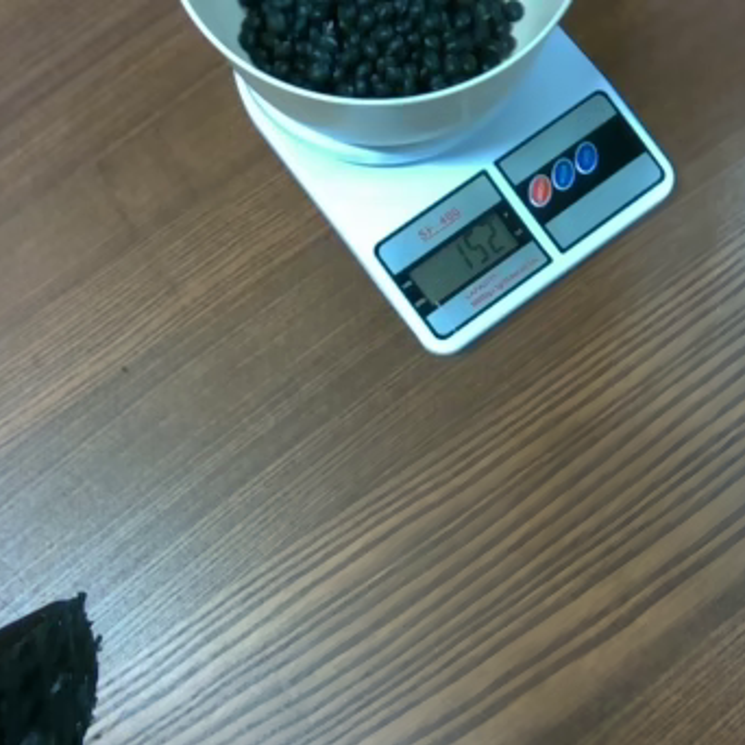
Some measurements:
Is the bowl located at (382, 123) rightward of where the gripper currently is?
No

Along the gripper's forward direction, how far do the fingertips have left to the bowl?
About 22.0 centimetres

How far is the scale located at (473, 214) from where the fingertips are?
About 26.8 centimetres

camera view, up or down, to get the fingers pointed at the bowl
Up

